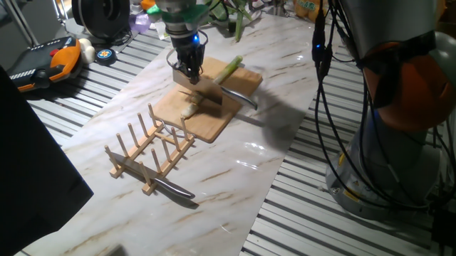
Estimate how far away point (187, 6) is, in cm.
77.8
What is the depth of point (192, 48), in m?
0.865
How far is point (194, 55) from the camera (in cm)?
92.0
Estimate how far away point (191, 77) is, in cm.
95.3
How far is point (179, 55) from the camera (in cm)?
88.6
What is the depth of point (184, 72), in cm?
90.3
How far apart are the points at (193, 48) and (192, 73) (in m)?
0.090
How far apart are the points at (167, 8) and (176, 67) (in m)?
0.165
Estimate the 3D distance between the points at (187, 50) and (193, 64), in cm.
6.1
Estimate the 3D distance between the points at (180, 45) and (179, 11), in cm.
10.0
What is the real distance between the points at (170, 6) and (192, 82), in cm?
25.0
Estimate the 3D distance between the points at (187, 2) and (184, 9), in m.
0.019
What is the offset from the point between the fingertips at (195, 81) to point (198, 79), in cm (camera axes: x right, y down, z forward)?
0.9, -0.6, -0.3
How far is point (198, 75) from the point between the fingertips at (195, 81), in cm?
2.3
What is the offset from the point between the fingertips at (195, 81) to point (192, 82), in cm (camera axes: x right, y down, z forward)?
-0.6, 0.5, -2.2
